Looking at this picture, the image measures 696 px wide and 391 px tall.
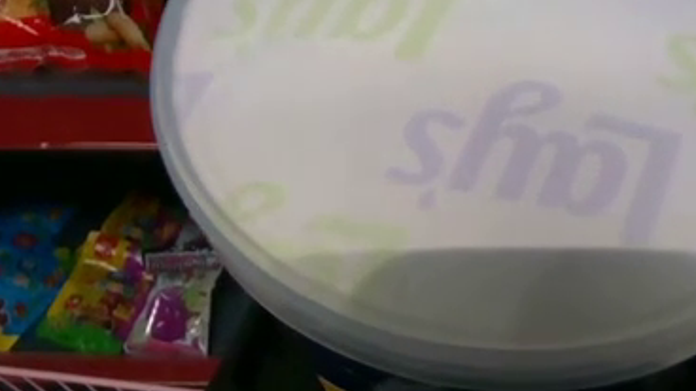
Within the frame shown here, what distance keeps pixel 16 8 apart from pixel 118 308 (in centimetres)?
43.1

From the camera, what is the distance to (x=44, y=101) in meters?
0.478

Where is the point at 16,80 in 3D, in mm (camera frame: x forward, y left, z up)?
(486, 242, 84)

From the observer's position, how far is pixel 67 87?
47.9cm

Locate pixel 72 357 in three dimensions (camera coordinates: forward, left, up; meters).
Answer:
(0.775, 0.330, -0.200)

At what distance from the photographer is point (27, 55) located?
1.623 feet

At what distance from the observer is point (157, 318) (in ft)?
2.588

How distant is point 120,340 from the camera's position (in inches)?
30.89

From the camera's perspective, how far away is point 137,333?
2.570 feet

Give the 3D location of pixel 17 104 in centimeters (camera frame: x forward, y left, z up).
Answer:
(48.0, 23.8, 6.5)

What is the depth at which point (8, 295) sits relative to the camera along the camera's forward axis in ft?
2.708

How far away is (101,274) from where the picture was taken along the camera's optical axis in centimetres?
84.4

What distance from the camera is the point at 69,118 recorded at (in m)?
0.479

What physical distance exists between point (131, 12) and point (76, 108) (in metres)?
0.083
